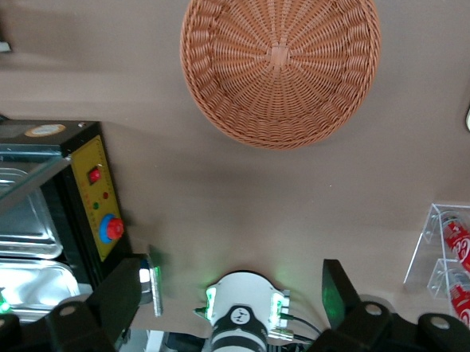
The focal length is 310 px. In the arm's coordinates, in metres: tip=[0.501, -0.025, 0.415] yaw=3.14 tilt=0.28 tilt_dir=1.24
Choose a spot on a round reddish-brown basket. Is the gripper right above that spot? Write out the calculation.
Round reddish-brown basket: at (280, 45)
Going straight down, the gripper lands at: (269, 96)
Offset right in the picture ≈ 0.017 m
Offset up in the picture ≈ 0.082 m
Picture right, in the arm's axes = (cos(yaw), sin(yaw)) = (cos(3.14), sin(3.14)) = (-1.000, 0.002)
Picture up, in the arm's axes = (-sin(yaw), cos(yaw)) = (-0.002, -1.000)
Move = offset right * picture right + offset up * picture up = 0.017 * (-1.000, 0.002) + 0.082 * (-0.002, -1.000) = (-0.017, -0.082) m
Goal = tip + move = (0.501, -0.025) + (-0.017, -0.082) = (0.484, -0.107) m
Distance to move = sqrt((-0.017)^2 + (-0.082)^2) = 0.084 m
Lined up (within 0.02 m)? 0.084 >= 0.02, so no
